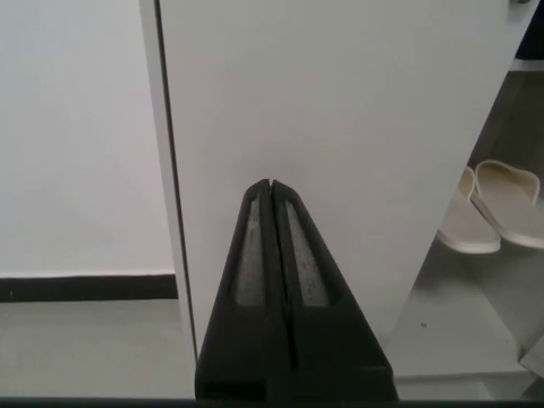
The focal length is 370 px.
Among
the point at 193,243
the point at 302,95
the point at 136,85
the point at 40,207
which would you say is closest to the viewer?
the point at 302,95

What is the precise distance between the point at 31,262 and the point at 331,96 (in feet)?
2.157

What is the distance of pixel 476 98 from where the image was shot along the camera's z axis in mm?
265

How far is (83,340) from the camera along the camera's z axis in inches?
25.62

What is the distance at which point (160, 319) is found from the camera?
0.695m

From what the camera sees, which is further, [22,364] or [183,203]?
[22,364]

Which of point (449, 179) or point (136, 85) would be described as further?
point (136, 85)

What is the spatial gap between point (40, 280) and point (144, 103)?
0.422 meters

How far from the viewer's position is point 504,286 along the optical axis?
1.928 ft

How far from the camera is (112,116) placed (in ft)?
1.678

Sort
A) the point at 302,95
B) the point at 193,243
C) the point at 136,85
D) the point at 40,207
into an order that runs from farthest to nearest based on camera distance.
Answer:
the point at 40,207 → the point at 136,85 → the point at 193,243 → the point at 302,95

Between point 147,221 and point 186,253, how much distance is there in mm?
351

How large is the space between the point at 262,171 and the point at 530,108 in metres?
0.460

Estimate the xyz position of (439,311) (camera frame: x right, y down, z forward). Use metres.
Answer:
(0.260, 0.168, 0.606)

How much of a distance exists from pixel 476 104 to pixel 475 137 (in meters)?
0.027

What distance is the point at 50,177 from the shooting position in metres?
0.558

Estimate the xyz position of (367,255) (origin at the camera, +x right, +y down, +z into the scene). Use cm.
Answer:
(8.6, 4.7, 34.8)

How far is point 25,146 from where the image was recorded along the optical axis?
0.523 meters

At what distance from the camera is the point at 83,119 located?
0.510 metres

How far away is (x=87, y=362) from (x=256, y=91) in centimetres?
60.7

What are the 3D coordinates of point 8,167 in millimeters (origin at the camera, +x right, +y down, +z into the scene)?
(-404, -57, 539)

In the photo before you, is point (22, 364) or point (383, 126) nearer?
point (383, 126)

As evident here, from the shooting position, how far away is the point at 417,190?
1.015ft
